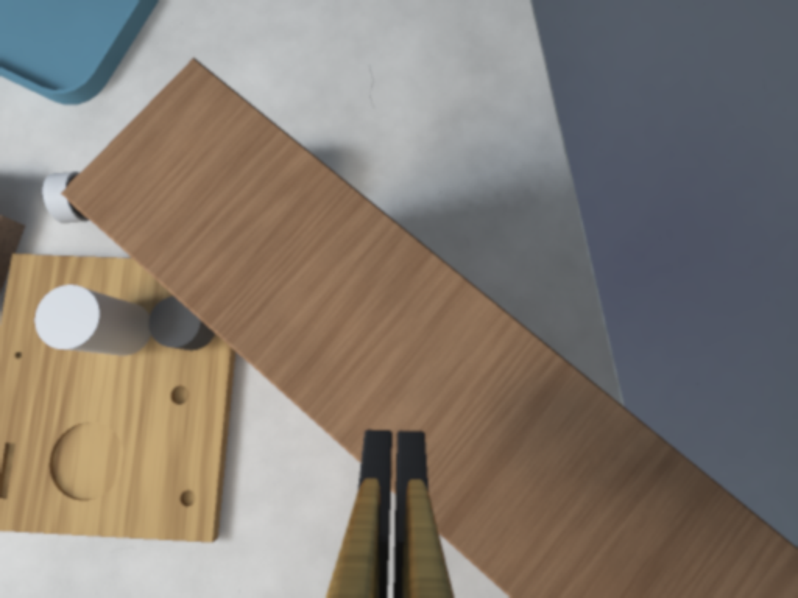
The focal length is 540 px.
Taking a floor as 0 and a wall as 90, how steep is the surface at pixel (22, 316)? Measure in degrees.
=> 0
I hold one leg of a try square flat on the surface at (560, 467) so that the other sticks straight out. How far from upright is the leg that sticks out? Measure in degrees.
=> 0
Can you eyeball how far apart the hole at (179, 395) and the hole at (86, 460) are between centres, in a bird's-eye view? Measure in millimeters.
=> 64
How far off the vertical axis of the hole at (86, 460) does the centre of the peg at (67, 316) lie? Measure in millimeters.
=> 79
